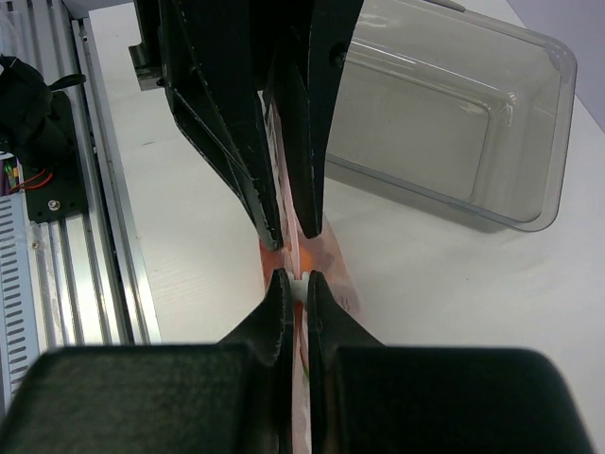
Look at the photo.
Q1. Camera-to-point (583,356) range?
A1. 450 mm

Q2. Can you tell how far point (23,134) is from the camera?
A2. 407 mm

Q3. What is the depth value of point (125,334)?
A3. 431 mm

Q4. the depth at point (291,435)?
A4. 73 mm

Q5. Does point (81,309) appear closer to the camera than point (231,94) in this picture?
A5. No

Q6. Measure how far point (291,435) and point (583,356) are from each other.
A6. 522 mm

Q7. Range to point (98,148)?
A7. 519 mm

